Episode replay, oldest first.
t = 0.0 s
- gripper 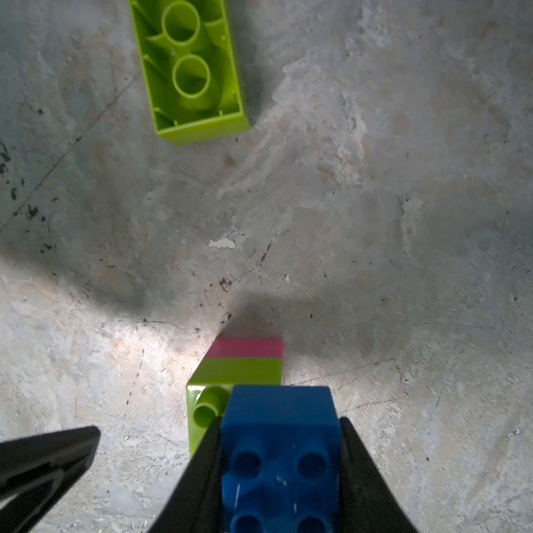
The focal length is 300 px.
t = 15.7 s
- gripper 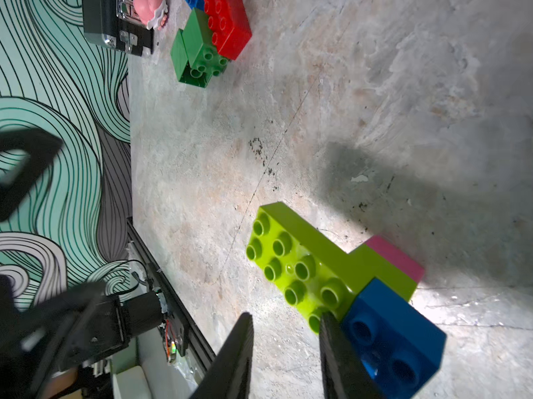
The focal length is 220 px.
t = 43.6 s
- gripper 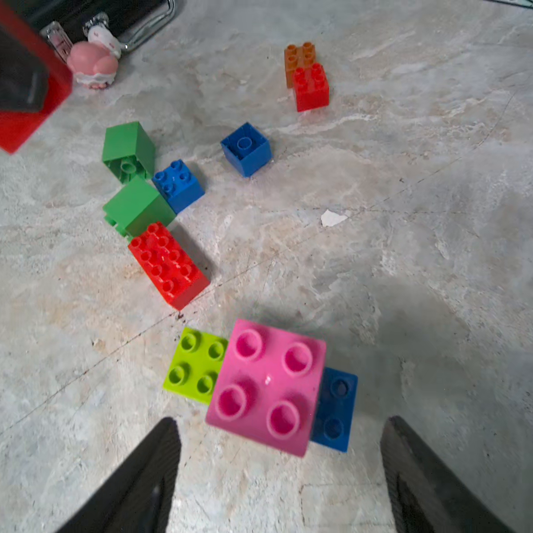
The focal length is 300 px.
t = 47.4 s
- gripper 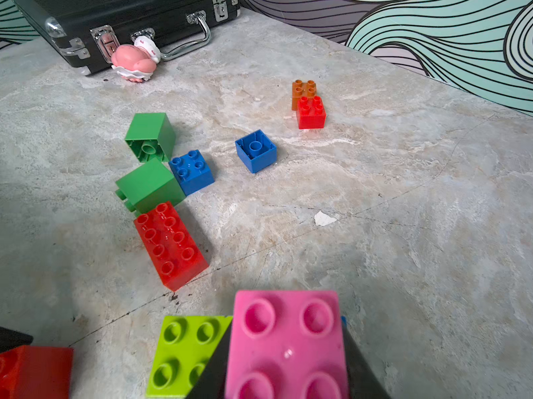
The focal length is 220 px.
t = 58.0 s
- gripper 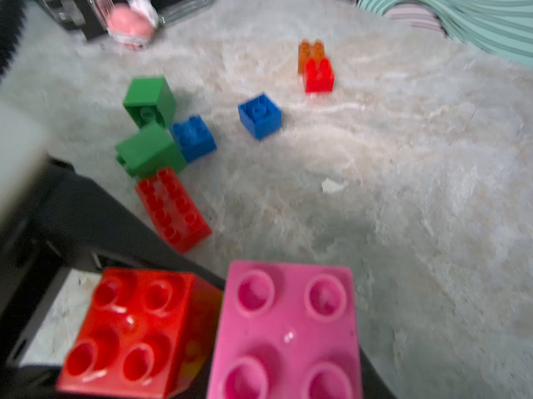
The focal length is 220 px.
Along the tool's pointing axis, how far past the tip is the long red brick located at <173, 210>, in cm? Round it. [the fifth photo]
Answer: 9
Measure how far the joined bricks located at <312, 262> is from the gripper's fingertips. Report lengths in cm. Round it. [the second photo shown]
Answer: 3
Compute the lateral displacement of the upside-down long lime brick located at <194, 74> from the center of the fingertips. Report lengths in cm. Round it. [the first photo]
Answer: left by 3
